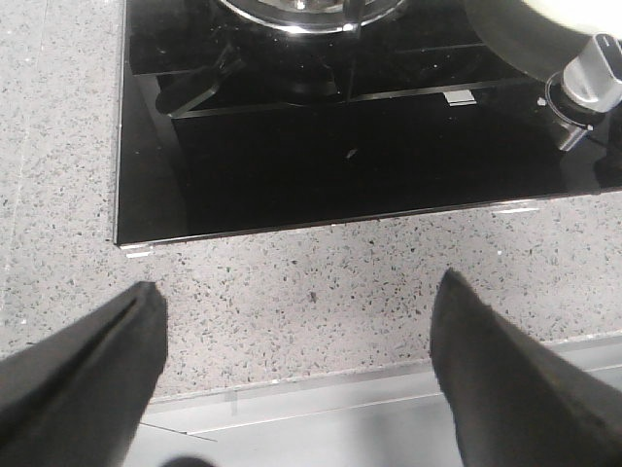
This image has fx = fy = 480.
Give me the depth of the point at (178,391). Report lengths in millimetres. 244 millimetres.
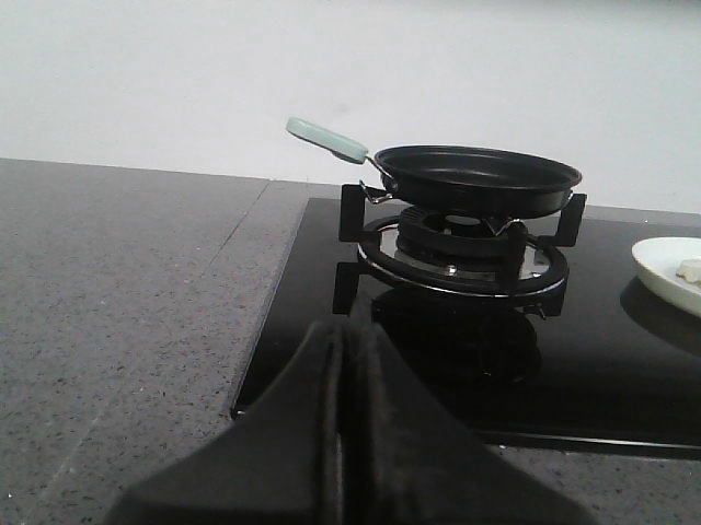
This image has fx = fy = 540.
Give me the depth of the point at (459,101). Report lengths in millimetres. 702 millimetres.
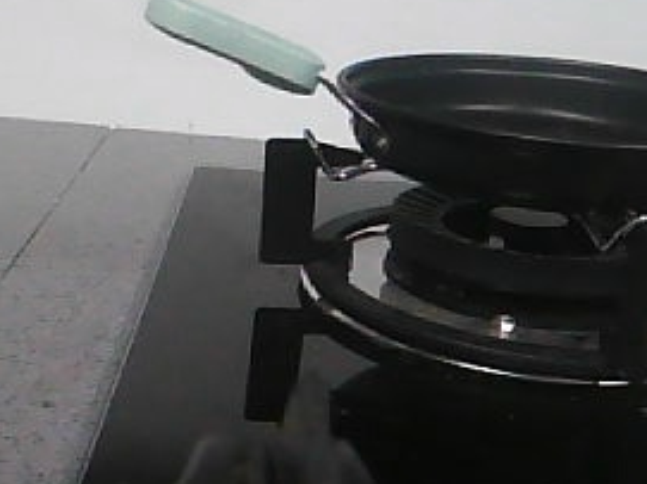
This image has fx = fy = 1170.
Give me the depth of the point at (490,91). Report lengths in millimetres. 526 millimetres.
